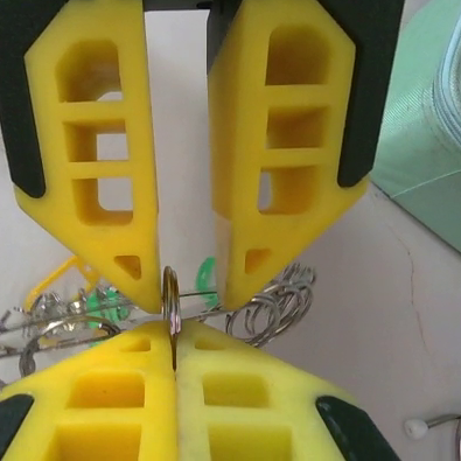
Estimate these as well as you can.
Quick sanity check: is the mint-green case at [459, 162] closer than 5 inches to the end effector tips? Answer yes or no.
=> no
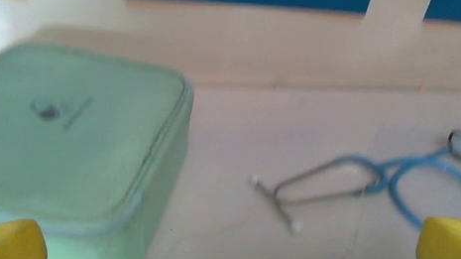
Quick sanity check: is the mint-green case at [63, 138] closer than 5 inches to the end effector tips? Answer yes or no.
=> no
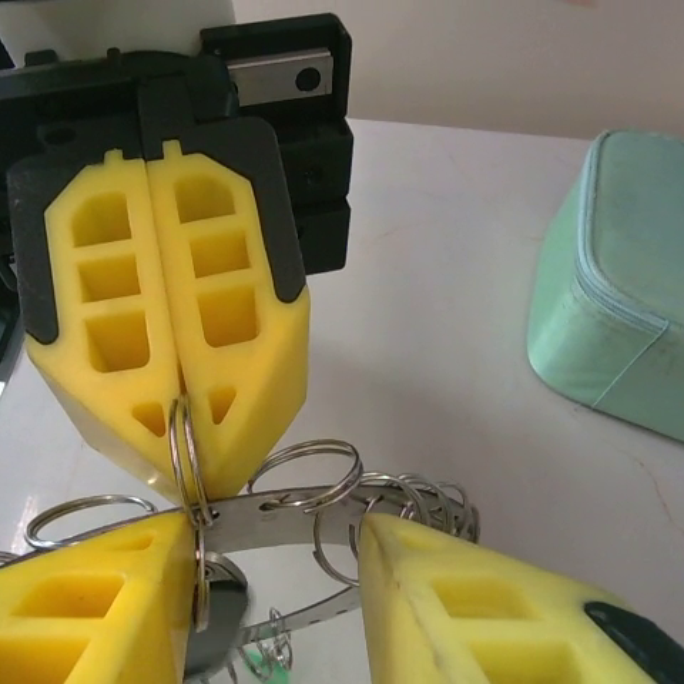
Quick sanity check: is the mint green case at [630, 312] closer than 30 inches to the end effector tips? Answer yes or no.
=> yes
